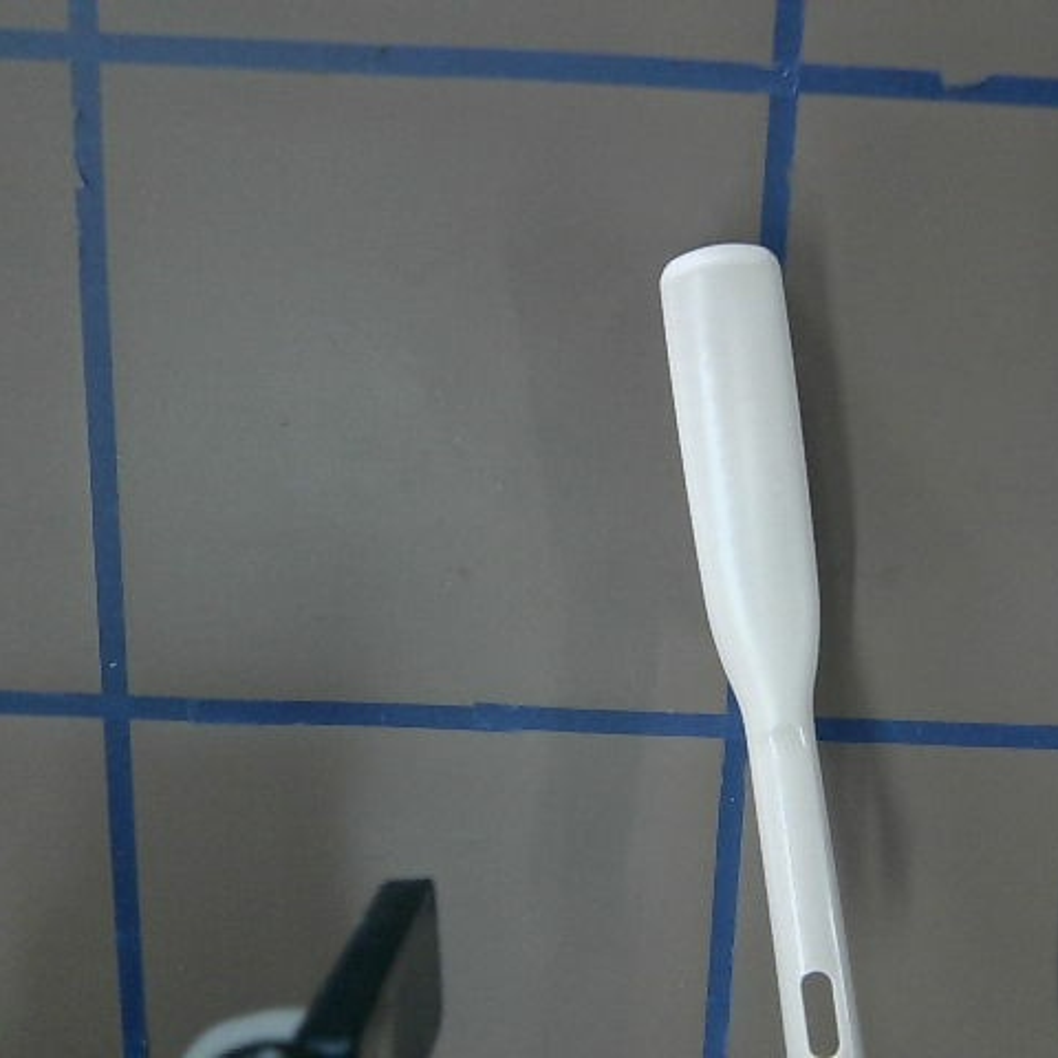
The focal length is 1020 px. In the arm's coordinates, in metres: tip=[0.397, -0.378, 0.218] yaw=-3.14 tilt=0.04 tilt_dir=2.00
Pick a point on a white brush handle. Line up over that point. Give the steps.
White brush handle: at (724, 298)
Spot straight below the gripper: (692, 606)
Offset right in the image ≈ 0.008 m
Offset up in the image ≈ 0.109 m
Image right, in the arm's axes = (cos(yaw), sin(yaw)) = (cos(-3.14), sin(-3.14)) = (-1.000, -0.002)
Image up, in the arm's axes = (-sin(yaw), cos(yaw)) = (0.002, -1.000)
Move = offset right · image right + offset up · image up = 0.008 · (-1.000, -0.002) + 0.109 · (0.002, -1.000) = (-0.008, -0.109) m
Goal = tip + move = (0.397, -0.378) + (-0.008, -0.109) = (0.389, -0.487) m
Length of the move = √((-0.008)² + (-0.109)²) = 0.109 m
Already lined up (within 0.02 m)? 0.109 ≥ 0.02, so no
